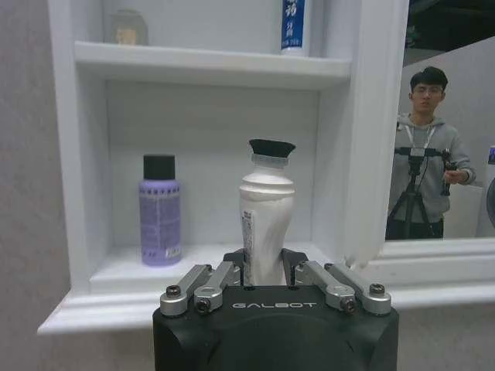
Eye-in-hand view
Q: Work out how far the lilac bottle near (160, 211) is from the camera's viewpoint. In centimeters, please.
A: 32.3 centimeters
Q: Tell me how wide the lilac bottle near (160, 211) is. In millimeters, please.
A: 43 millimeters
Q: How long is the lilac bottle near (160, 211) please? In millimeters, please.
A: 119 millimeters
